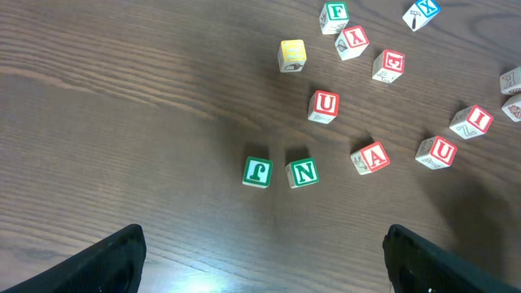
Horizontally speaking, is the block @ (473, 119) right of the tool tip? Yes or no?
yes
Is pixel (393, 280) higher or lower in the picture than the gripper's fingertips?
lower
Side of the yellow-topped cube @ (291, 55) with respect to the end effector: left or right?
right
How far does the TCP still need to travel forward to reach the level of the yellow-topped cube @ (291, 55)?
0.288 m
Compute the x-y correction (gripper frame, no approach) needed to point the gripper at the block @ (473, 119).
right 0.278 m, down 0.046 m
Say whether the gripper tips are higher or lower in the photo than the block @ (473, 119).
lower
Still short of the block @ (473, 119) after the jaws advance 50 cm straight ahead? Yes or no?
no
